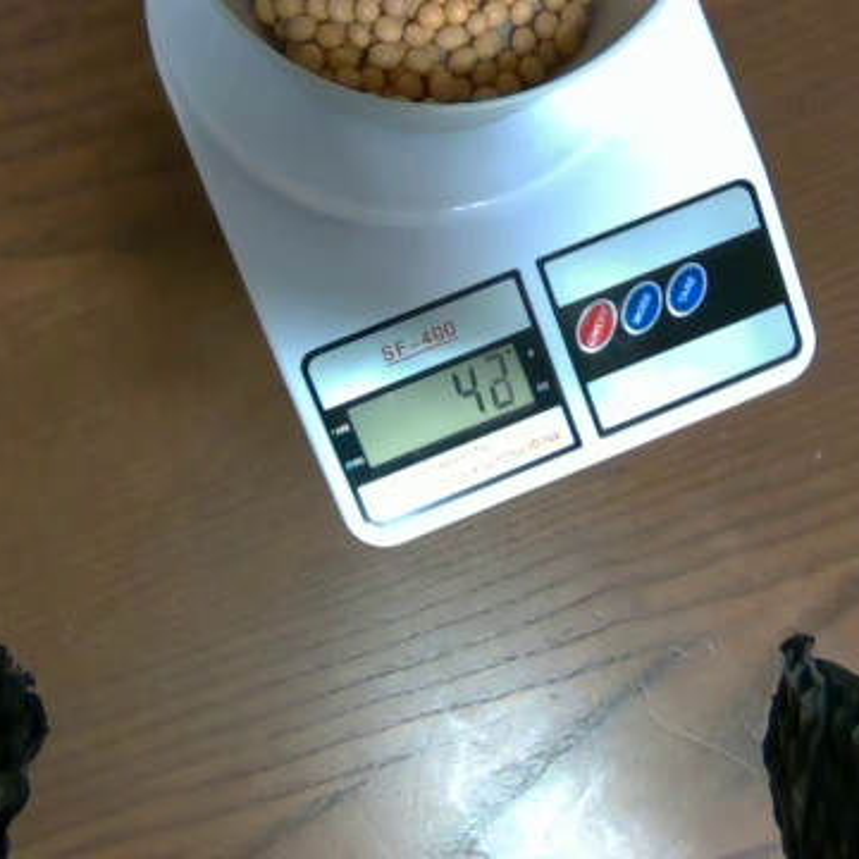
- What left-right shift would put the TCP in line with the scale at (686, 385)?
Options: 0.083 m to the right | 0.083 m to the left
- 0.083 m to the right
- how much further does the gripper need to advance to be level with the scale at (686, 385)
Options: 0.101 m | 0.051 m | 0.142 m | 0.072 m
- 0.142 m
